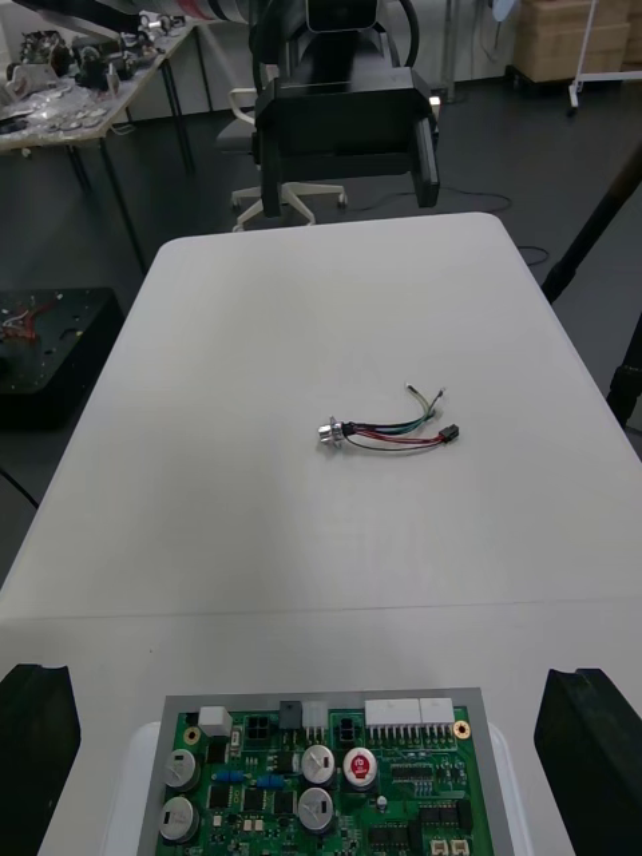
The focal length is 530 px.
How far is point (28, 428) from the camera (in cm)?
187.0
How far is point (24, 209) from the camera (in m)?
3.518
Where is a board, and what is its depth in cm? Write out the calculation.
Position in the image: (253, 789)
Edges: (187, 781), (479, 781)
Size in the image = 479 - 187 = 292 px
True size ~ 15.7 cm
Distance = focal length * true size / size in the image = 530 * 15.7 / 292 = 28.5 cm
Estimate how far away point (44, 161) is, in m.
4.281
